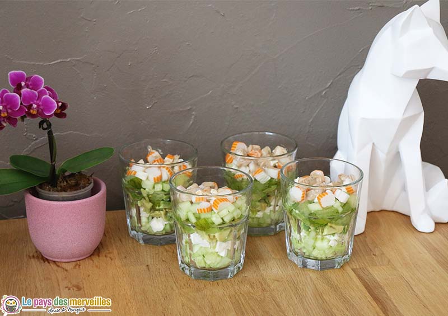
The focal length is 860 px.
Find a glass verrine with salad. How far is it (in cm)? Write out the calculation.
Pixel: (210, 221)
Opposite edges: (208, 166), (213, 279)
Apparent span = √((213 − 208)² + (279 − 166)²) = 113 px
Physical span ≈ 12.0 cm
Distance from the camera = focal length × physical span / apparent span = 860 × 12.0 / 113 = 91.3 cm
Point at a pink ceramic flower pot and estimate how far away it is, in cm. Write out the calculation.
Pixel: (67, 225)
Opposite edges: (30, 235), (105, 212)
Apparent span = √((105 − 30)² + (235 − 212)²) = 78 px
Physical span ≈ 8.5 cm
Distance from the camera = focal length × physical span / apparent span = 860 × 8.5 / 78 = 93.7 cm
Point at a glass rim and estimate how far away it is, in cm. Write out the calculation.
Pixel: (215, 168)
Opposite edges: (168, 181), (252, 181)
Apparent span = 252 − 168 = 84 px
Physical span ≈ 8.9 cm
Distance from the camera = focal length × physical span / apparent span = 860 × 8.9 / 84 = 91.1 cm
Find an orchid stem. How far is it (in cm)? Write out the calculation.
Pixel: (51, 150)
Opposite edges: (46, 118), (55, 186)
Apparent span = √((55 − 46)² + (186 − 118)²) = 69 px
Physical span ≈ 7.4 cm
Distance from the camera = focal length × physical span / apparent span = 860 × 7.4 / 69 = 92.2 cm
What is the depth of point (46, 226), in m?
0.93
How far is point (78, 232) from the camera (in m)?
0.93
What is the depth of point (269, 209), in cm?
101.3
